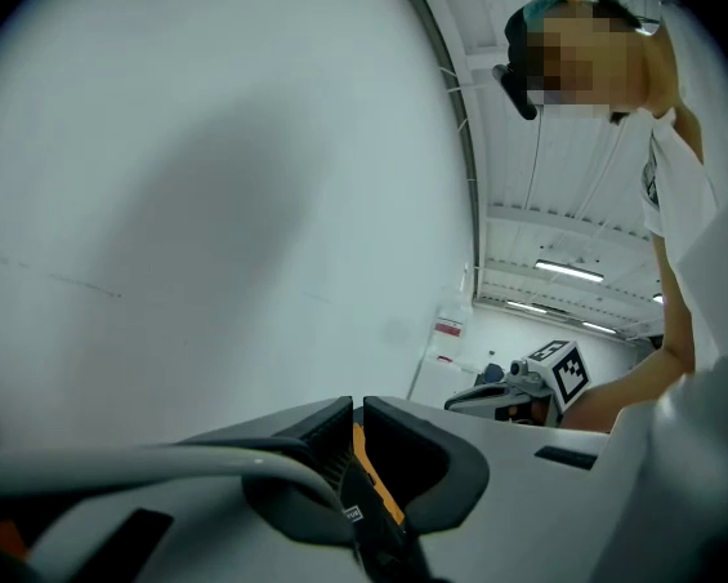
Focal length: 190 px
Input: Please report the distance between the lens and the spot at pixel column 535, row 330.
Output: 470.0 centimeters
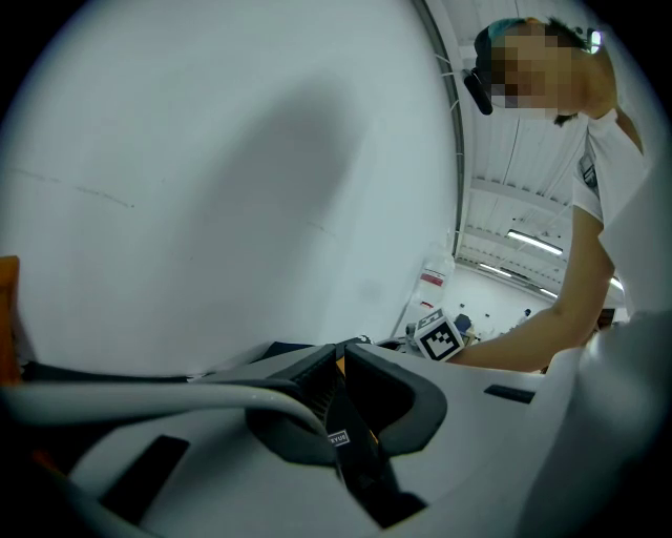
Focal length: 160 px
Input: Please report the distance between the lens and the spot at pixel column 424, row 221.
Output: 99.1 centimeters
